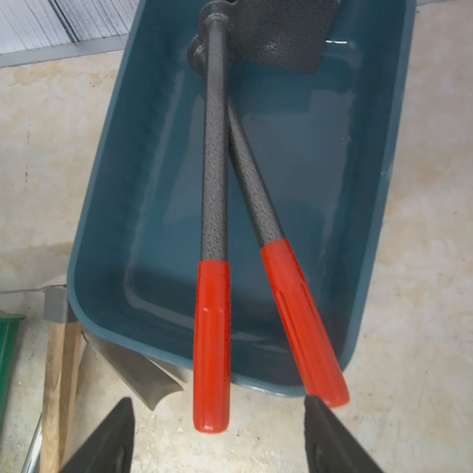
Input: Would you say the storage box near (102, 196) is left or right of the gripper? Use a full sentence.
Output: The lateral correction needed for the storage box near (102, 196) is to the left.
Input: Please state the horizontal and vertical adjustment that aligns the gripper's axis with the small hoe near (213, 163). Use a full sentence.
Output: Getting the TCP in line with the small hoe near (213, 163) takes 0.8 centimetres left and 4.9 centimetres up.
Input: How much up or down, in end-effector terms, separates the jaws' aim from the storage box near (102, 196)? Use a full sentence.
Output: In the end effector frame, the vertical misalignment between the approach axis and the storage box near (102, 196) is 1.7 centimetres up.
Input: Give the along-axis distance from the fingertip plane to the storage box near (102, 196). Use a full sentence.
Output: Ignoring sideways offset, the storage box near (102, 196) is ahead of the fingertips along the gripper's axis by 18.6 centimetres.
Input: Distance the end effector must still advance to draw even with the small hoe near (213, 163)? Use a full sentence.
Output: The small hoe near (213, 163) lies ahead of the gripper tips, along the gripper axis, by 16.5 centimetres.
